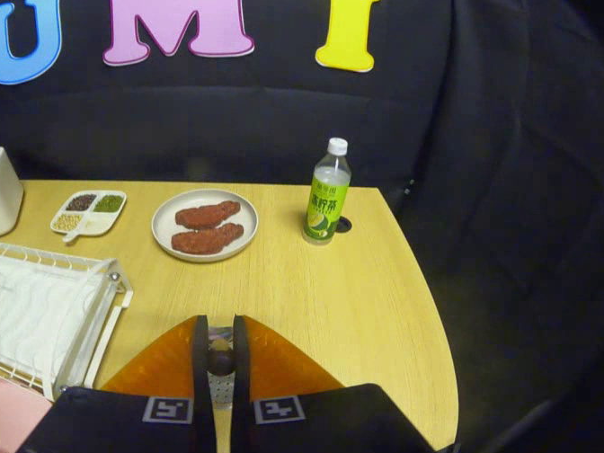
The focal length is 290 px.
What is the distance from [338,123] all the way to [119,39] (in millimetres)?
592

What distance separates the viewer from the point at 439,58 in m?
0.643

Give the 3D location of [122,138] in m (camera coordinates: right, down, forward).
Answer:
(-0.438, -0.252, 0.604)

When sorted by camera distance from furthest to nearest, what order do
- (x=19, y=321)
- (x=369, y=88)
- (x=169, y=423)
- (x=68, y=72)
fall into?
(x=369, y=88)
(x=68, y=72)
(x=19, y=321)
(x=169, y=423)

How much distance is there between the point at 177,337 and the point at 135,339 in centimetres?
30.4

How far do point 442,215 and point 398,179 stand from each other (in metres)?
0.199

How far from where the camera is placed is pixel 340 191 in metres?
0.473

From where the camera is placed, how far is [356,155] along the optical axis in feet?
2.681

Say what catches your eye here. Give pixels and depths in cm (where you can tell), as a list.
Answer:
- perforated metal basket (223, 389)
- white dish rack (20, 310): 28.5 cm
- pink plate (2, 413)
- wooden table (361, 302): 45.5 cm
- green drink bottle (328, 194): 47.3 cm

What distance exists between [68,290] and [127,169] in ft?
1.480

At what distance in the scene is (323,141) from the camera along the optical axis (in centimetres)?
75.6

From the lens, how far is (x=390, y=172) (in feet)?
2.940

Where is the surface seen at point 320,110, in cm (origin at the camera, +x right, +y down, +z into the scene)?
(6.0, -33.0, 69.0)

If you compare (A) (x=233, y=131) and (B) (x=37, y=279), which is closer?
(B) (x=37, y=279)

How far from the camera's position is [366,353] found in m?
0.381

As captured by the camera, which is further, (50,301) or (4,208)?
(4,208)

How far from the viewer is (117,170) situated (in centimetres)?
66.1

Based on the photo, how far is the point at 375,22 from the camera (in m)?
0.543
